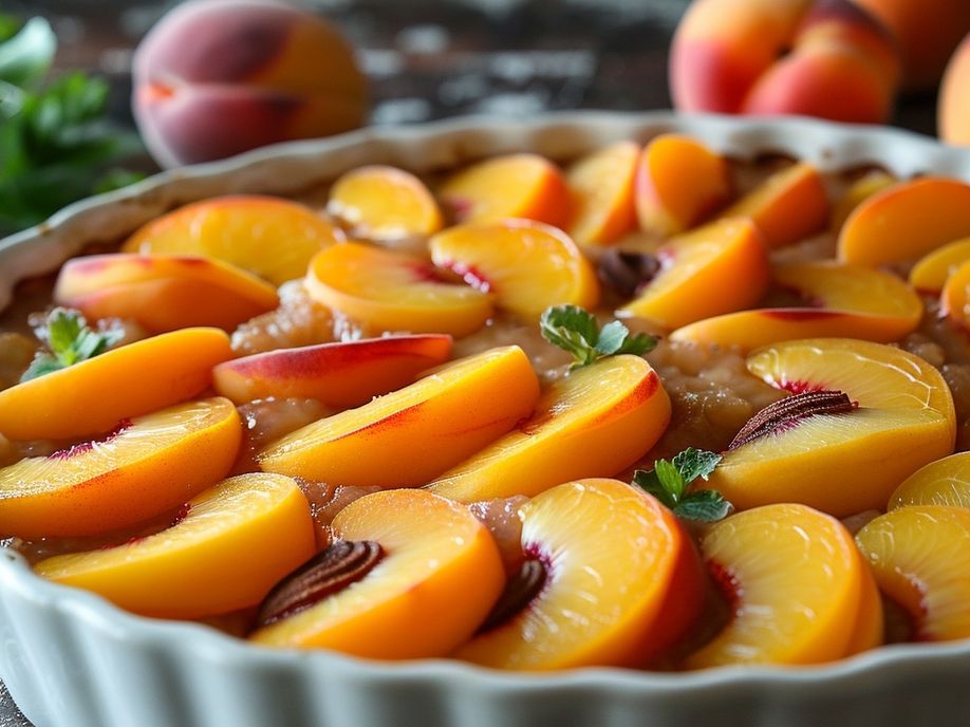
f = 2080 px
Width-wise, the peach slice located at [202, 552] comes in at 0.025m.
When sizing up the sliced peach with red skin located at [412, 425] and the green herb sprig located at [590, 335], the larger one is the sliced peach with red skin.
A grasp on the sliced peach with red skin located at [412, 425] requires a jaw opening of about 0.022m.
The distance from the camera to the green herb sprig located at [590, 335] is 0.510m.
